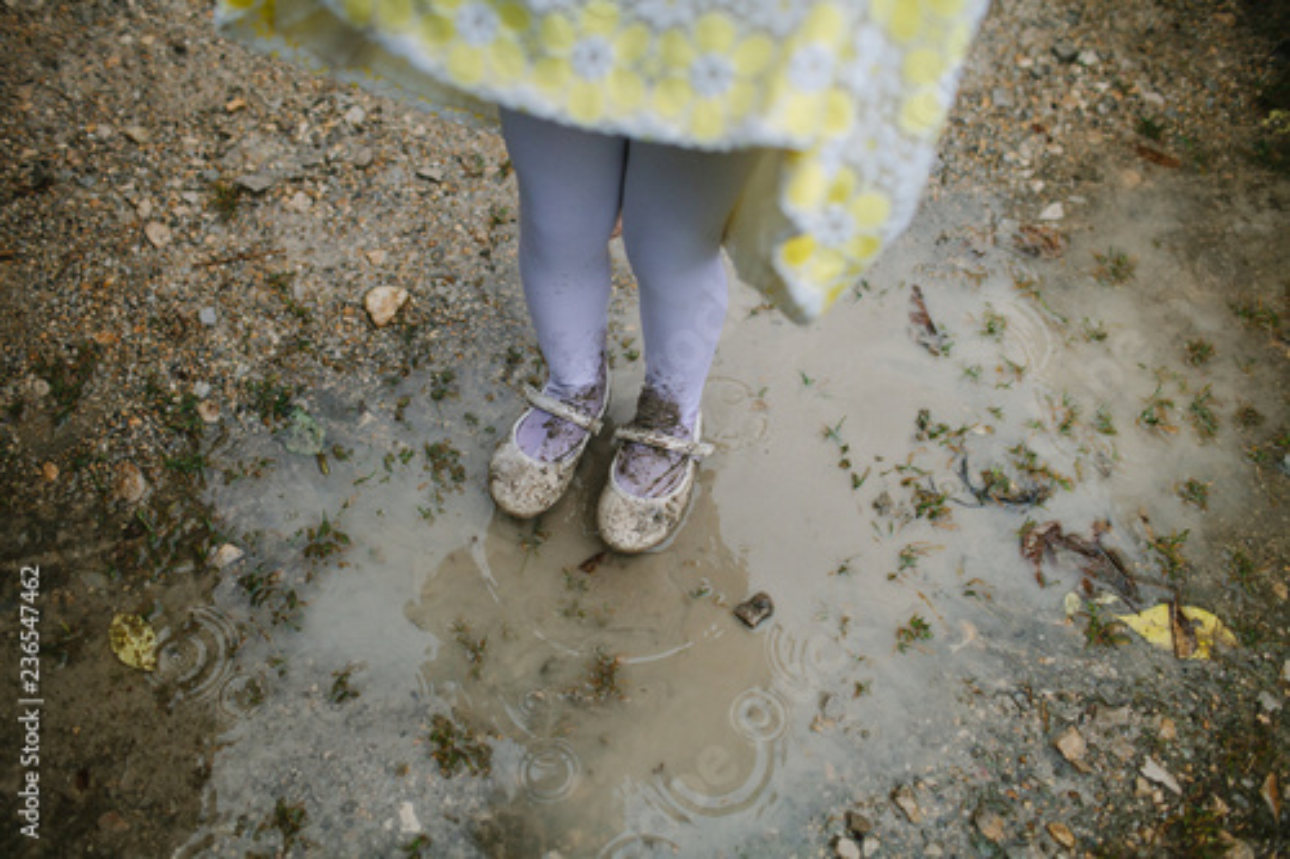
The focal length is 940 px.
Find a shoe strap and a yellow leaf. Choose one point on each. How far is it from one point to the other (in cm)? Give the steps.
Shoe strap: pixel (664, 442), depth: about 77.4 cm
Yellow leaf: pixel (1164, 628), depth: about 77.7 cm
Gap in the image plane: about 44.2 cm
Depth gap = 77.7 - 77.4 = 0.3 cm
Straight-line distance = sqrt(gap in the image plane^2 + depth gap^2) = sqrt(44.2^2 + 0.3^2) = 44.2 cm
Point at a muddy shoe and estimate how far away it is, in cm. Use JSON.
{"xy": [537, 473], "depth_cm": 78.3}
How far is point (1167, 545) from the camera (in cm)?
81.2
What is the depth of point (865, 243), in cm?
46.8
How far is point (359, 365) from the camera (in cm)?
86.6
